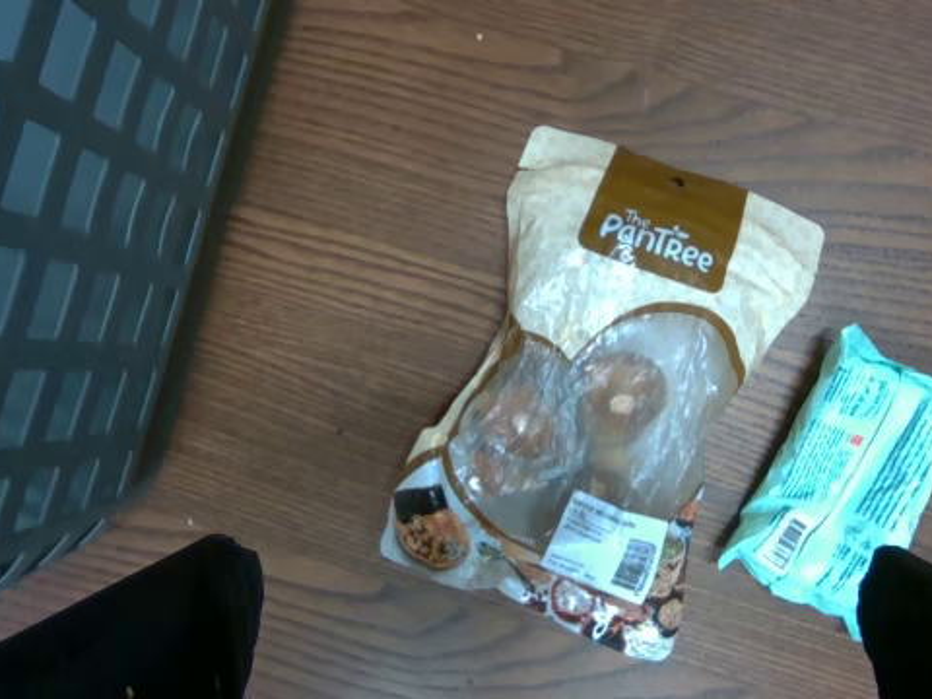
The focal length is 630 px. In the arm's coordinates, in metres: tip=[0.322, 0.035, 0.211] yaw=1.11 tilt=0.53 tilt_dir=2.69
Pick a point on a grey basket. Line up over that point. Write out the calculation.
Grey basket: at (96, 98)
Going straight down, the gripper lands at: (553, 458)
Gap right in the image ≈ -0.142 m
Gap up in the image ≈ 0.117 m
Image right, in the arm's axes = (cos(yaw), sin(yaw)) = (cos(1.11), sin(1.11)) = (0.445, 0.896)
Image up, in the arm's axes = (-sin(yaw), cos(yaw)) = (-0.896, 0.445)
Move = gap right × image right + gap up × image up = -0.142 × (0.445, 0.896) + 0.117 × (-0.896, 0.445) = (-0.168, -0.075) m
New position = tip + move = (0.322, 0.035) + (-0.168, -0.075) = (0.154, -0.040) m
Length of the move = √((-0.168)² + (-0.075)²) = 0.184 m
Lined up before the move (within 0.02 m)? 0.184 ≥ 0.02, so no
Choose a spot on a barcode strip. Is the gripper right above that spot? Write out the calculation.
Barcode strip: at (639, 552)
Going straight down, the gripper lands at: (553, 458)
Gap right in the image ≈ 0.039 m
Gap up in the image ≈ -0.040 m
Image right, in the arm's axes = (cos(yaw), sin(yaw)) = (cos(1.11), sin(1.11)) = (0.445, 0.896)
Image up, in the arm's axes = (-sin(yaw), cos(yaw)) = (-0.896, 0.445)
Move = gap right × image right + gap up × image up = 0.039 × (0.445, 0.896) + (-0.040) × (-0.896, 0.445) = (0.053, 0.017) m
New position = tip + move = (0.322, 0.035) + (0.053, 0.017) = (0.375, 0.052) m
Length of the move = √(0.053² + 0.017²) = 0.056 m
Lined up (within 0.02 m)? 0.056 ≥ 0.02, so no
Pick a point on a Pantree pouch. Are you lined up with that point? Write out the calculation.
Pantree pouch: at (544, 507)
Going straight down, the gripper lands at: (553, 458)
Gap right in the image ≈ -0.003 m
Gap up in the image ≈ -0.021 m
Image right, in the arm's axes = (cos(yaw), sin(yaw)) = (cos(1.11), sin(1.11)) = (0.445, 0.896)
Image up, in the arm's axes = (-sin(yaw), cos(yaw)) = (-0.896, 0.445)
Move = gap right × image right + gap up × image up = -0.003 × (0.445, 0.896) + (-0.021) × (-0.896, 0.445) = (0.017, -0.012) m
New position = tip + move = (0.322, 0.035) + (0.017, -0.012) = (0.339, 0.023) m
Length of the move = √(0.017² + (-0.012)²) = 0.021 m
Lined up (within 0.02 m)? 0.021 ≥ 0.02, so no
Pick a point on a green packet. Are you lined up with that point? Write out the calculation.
Green packet: at (890, 424)
Going straight down, the gripper lands at: (553, 458)
Gap right in the image ≈ 0.153 m
Gap up in the image ≈ 0.017 m
Image right, in the arm's axes = (cos(yaw), sin(yaw)) = (cos(1.11), sin(1.11)) = (0.445, 0.896)
Image up, in the arm's axes = (-sin(yaw), cos(yaw)) = (-0.896, 0.445)
Move = gap right × image right + gap up × image up = 0.153 × (0.445, 0.896) + 0.017 × (-0.896, 0.445) = (0.053, 0.145) m
New position = tip + move = (0.322, 0.035) + (0.053, 0.145) = (0.375, 0.180) m
Length of the move = √(0.053² + 0.145²) = 0.154 m
Lined up (within 0.02 m)? 0.154 ≥ 0.02, so no
